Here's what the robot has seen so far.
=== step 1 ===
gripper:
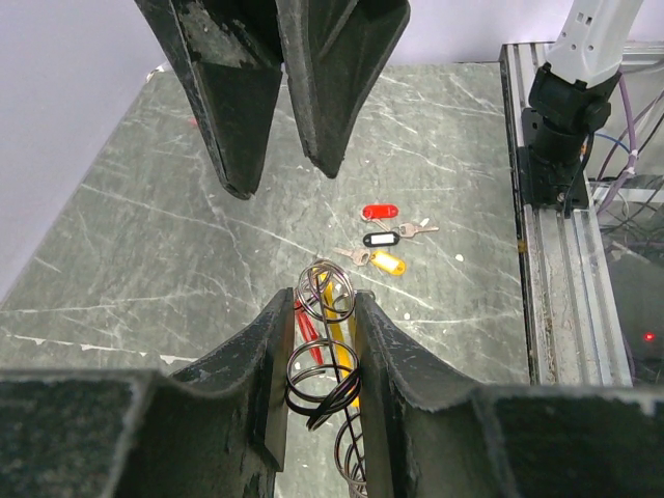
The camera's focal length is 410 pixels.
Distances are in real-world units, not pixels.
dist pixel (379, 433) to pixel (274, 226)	53 centimeters.
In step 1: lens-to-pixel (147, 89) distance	84 centimeters.
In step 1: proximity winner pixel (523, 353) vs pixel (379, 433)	Pixel (379, 433).
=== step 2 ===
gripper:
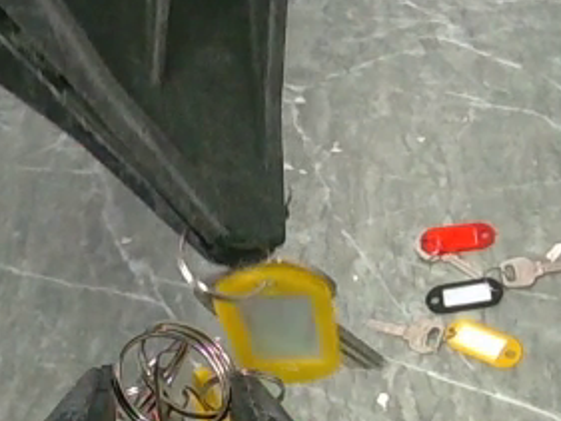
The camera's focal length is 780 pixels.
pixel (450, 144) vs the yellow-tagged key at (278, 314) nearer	The yellow-tagged key at (278, 314).
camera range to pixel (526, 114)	62 centimeters.
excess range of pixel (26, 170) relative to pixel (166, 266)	13 centimeters.
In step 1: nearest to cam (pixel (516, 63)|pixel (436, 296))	Pixel (436, 296).
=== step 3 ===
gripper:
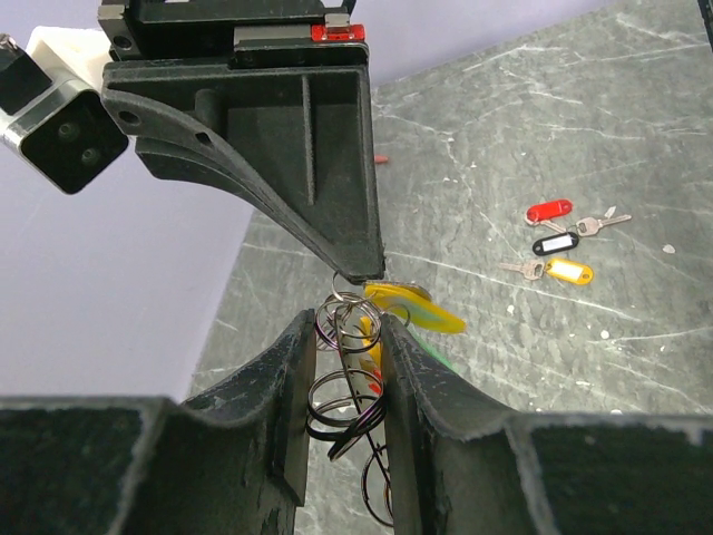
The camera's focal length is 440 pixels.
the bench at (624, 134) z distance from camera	51 centimeters.
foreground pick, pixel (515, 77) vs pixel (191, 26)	Pixel (191, 26).
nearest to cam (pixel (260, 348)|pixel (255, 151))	Pixel (255, 151).
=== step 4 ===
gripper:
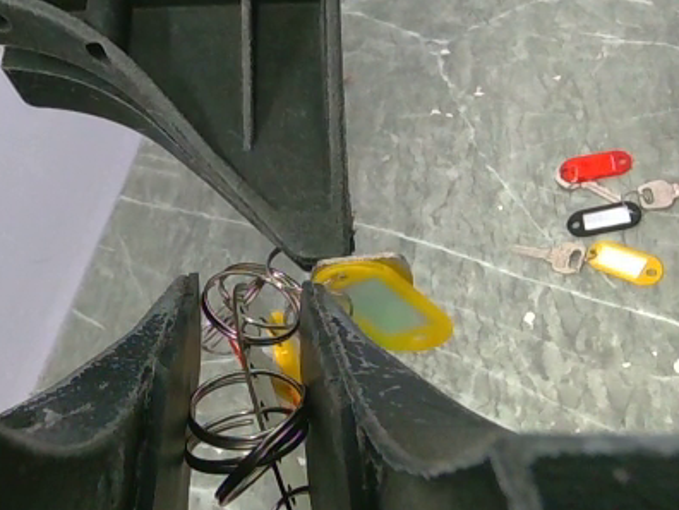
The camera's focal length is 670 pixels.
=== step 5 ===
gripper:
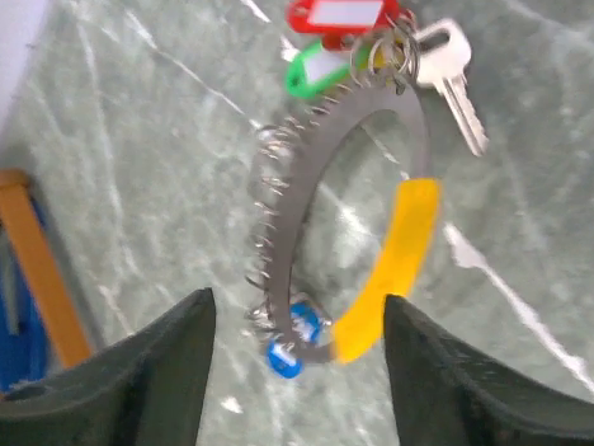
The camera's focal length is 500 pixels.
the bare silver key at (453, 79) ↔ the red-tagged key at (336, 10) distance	6 centimeters.
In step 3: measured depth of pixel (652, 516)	3 centimeters.
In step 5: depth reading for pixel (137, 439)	8 centimeters.
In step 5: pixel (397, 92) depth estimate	21 centimeters.
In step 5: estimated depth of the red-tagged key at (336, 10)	21 centimeters.
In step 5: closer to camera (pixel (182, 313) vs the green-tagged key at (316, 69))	Pixel (182, 313).
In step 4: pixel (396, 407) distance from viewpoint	8 centimeters.
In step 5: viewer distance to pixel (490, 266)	20 centimeters.
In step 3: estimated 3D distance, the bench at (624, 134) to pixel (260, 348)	55 centimeters.
